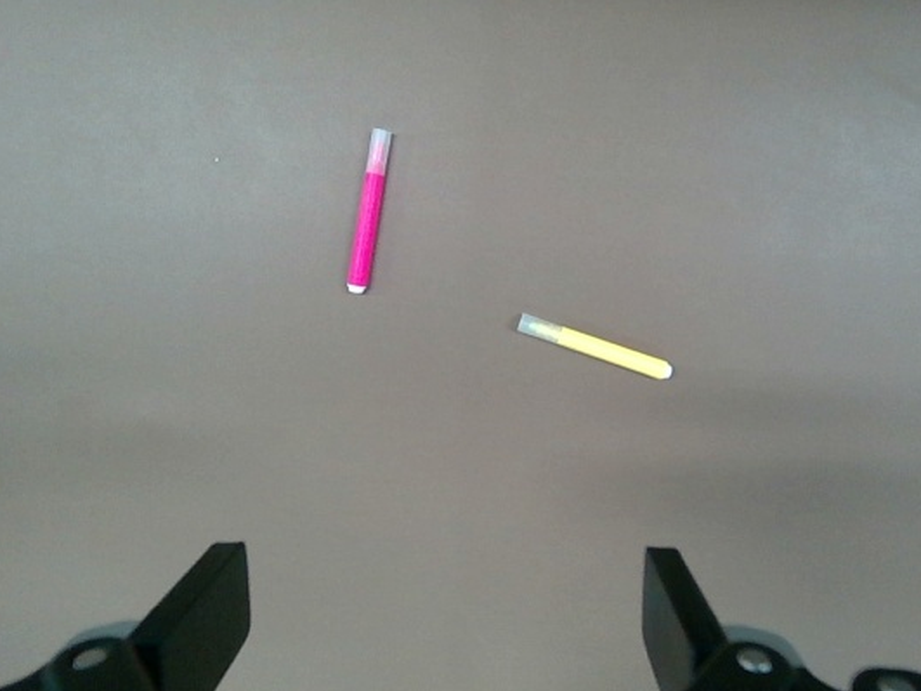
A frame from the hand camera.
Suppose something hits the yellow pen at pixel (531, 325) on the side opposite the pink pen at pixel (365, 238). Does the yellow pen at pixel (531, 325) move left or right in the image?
left
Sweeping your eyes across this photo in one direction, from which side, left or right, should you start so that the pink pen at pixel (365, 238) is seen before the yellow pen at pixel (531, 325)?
left
